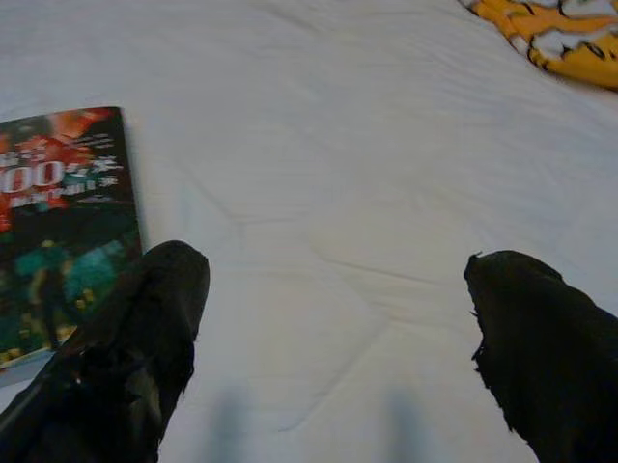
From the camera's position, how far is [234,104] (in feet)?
1.230

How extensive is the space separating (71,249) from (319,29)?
409 millimetres

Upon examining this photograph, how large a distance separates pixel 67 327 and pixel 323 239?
16.3 cm

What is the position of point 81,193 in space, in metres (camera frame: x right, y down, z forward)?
(-0.157, -0.024, 0.263)

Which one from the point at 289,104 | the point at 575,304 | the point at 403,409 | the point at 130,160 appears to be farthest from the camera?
the point at 289,104

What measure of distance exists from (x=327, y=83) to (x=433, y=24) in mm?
232

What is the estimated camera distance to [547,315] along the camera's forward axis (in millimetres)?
71

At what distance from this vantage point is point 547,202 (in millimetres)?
325

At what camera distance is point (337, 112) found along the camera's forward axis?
0.383 meters

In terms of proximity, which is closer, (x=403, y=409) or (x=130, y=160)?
(x=403, y=409)

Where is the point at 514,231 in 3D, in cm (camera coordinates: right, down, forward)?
(15.5, 0.3, 30.0)

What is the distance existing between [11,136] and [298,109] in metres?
0.239

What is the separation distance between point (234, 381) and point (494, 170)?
10.95 inches

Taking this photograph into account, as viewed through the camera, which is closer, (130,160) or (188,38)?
(130,160)

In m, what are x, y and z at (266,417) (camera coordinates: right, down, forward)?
(-0.025, 0.101, 0.208)

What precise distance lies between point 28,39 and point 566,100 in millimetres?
593

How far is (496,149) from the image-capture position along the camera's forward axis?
0.366 meters

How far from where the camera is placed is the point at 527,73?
0.464 meters

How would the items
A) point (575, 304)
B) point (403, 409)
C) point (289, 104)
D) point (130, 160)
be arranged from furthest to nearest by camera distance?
point (289, 104) > point (130, 160) > point (403, 409) > point (575, 304)

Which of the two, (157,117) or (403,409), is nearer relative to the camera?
(403,409)

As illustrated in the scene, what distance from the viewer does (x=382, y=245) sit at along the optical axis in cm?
28.0

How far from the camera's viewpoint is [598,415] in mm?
59

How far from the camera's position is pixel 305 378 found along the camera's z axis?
0.220 m
